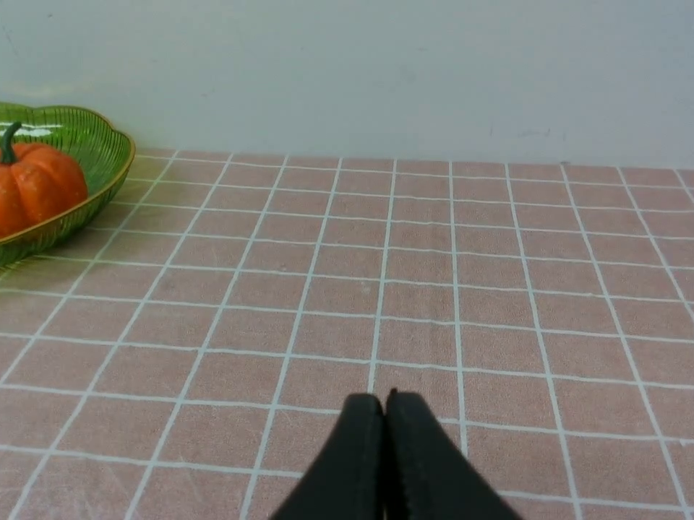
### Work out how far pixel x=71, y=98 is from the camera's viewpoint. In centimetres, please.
56.1 centimetres.

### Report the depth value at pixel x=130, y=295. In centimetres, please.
39.7 centimetres.

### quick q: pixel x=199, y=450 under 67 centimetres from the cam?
Yes.

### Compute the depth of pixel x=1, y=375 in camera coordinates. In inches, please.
13.5 inches.

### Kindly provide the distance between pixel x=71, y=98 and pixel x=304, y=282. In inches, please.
11.7 inches.

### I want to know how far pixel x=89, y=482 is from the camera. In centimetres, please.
28.3 centimetres.

